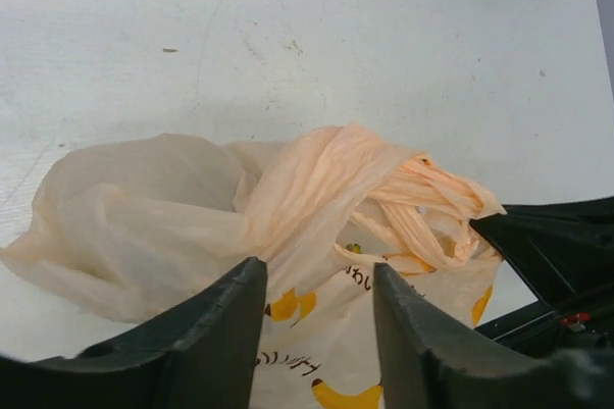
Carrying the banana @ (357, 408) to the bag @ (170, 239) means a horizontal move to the left in the frame.
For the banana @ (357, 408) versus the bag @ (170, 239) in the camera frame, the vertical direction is down.
